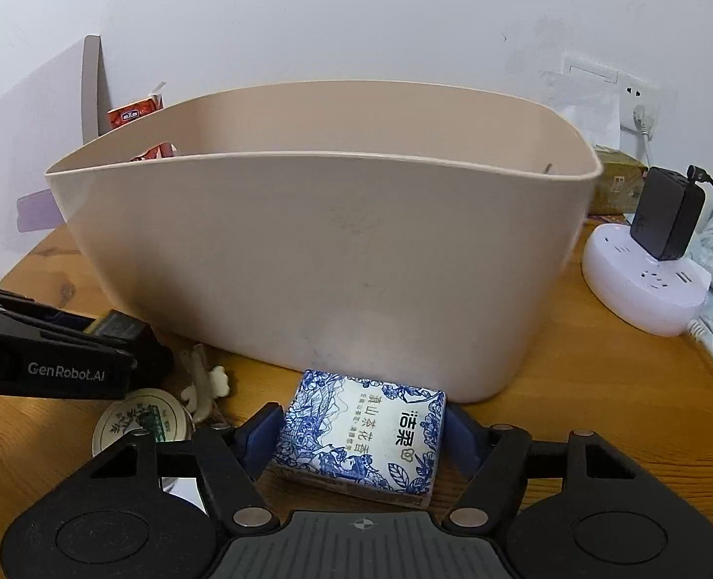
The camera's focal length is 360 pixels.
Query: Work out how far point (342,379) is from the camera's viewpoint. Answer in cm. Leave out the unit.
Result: 14.3
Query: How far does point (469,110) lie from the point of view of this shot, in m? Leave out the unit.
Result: 0.260
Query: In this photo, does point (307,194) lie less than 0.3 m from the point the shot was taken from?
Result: yes
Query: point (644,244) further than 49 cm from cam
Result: no
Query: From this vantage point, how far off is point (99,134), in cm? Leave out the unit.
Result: 58.1
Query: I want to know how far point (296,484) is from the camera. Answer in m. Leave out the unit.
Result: 0.133
